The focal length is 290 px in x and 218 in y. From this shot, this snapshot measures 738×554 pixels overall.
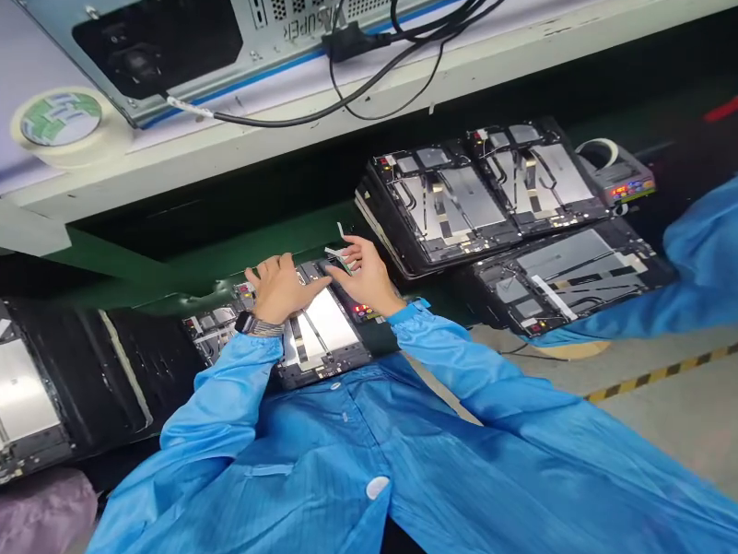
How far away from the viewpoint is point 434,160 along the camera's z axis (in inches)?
19.49

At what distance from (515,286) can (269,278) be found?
1.218 ft

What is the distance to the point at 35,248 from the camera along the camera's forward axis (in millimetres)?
255

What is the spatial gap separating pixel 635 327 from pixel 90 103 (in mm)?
1226

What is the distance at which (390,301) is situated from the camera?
0.421 m

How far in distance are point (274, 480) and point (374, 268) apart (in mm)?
328

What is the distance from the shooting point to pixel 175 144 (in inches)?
10.91

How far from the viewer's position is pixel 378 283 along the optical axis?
1.387ft

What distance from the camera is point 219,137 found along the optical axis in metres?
0.282

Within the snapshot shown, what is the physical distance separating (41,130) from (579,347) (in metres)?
1.398

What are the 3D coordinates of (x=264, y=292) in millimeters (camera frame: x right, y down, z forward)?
(-148, 30, 390)

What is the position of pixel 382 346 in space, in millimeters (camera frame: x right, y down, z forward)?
(25, 192, 604)

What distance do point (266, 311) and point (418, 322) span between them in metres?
0.207

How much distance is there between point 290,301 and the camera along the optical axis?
374mm

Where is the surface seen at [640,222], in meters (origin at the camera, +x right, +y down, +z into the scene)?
(0.659, -0.172, 0.873)

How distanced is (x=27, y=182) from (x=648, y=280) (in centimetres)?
81.0

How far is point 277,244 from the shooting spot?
30.35 inches

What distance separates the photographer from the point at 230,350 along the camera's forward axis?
0.327 metres
